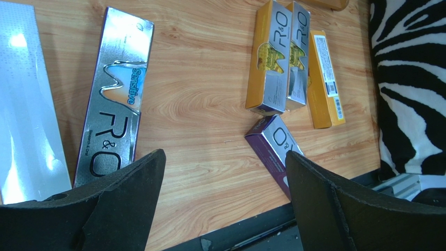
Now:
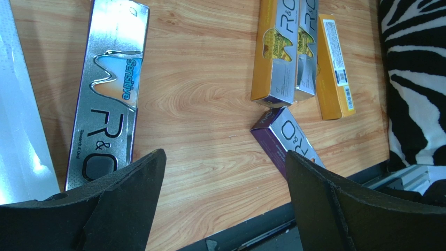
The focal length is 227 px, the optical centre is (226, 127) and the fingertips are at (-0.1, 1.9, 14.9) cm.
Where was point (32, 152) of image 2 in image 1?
[48, 147]
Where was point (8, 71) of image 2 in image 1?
[32, 77]
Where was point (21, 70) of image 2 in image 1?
[42, 77]
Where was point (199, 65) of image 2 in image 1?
[198, 75]
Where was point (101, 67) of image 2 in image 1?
[110, 75]
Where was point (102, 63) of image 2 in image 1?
[110, 71]
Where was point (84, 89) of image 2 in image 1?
[94, 94]
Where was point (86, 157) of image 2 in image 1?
[94, 154]
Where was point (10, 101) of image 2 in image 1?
[32, 103]
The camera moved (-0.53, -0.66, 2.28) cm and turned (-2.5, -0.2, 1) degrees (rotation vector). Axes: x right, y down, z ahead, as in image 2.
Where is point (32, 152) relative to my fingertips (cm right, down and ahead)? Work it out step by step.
In image 1: (48, 147)
Lens distortion: small
Corrected for the turn = (48, 147) rotated by (2.5, 0.2, -1) degrees = (50, 140)
Disparity in x = 50 − 32 = 18 px
Pixels from centre = 50 − 226 = -176 px
Depth = (focal length × move right − pixels from centre × move ahead) / disparity = (227 × (-0.53) − (-176) × 2.28) / 18 = (-120.31 − (-401.28)) / 18 = 280.97 / 18 = 15.6 cm
Right of the camera ≈ -13.5 cm
Down from the camera ≈ 1.7 cm
From the fingertips = (right, down, depth) − fingertips = (-13.5, 1.7, 15.6) − (-0.1, 1.9, 14.9) = (-13.4, -0.2, 0.7) cm
Between the fingers? no
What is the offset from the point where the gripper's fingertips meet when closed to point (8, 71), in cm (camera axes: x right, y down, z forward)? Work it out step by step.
In image 1: (32, 77)
Lens distortion: small
Corrected for the turn = (32, 77) rotated by (2.5, 0.2, -1) degrees = (30, 70)
Disparity in x = 30 − 8 = 22 px
Pixels from centre = 30 − 226 = -196 px
Depth = (focal length × move right − pixels from centre × move ahead) / disparity = (227 × (-0.53) − (-196) × 2.28) / 22 = (-120.31 − (-446.88)) / 22 = 326.57 / 22 = 14.8 cm
Right of the camera ≈ -14.4 cm
Down from the camera ≈ -3.7 cm
From the fingertips = (right, down, depth) − fingertips = (-14.4, -3.7, 14.8) − (-0.1, 1.9, 14.9) = (-14.3, -5.6, -0.1) cm
Between the fingers? no
